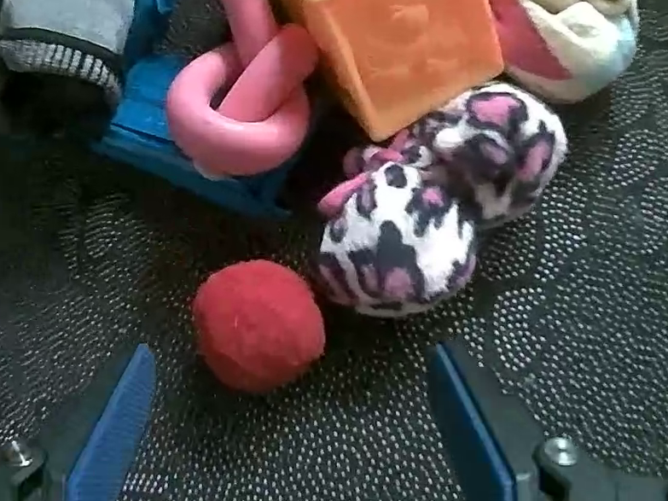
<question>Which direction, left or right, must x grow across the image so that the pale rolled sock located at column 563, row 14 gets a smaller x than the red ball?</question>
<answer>Left</answer>
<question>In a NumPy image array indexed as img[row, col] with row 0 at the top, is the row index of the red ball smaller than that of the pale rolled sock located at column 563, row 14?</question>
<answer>No</answer>
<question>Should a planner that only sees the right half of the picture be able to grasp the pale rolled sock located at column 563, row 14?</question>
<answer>Yes</answer>
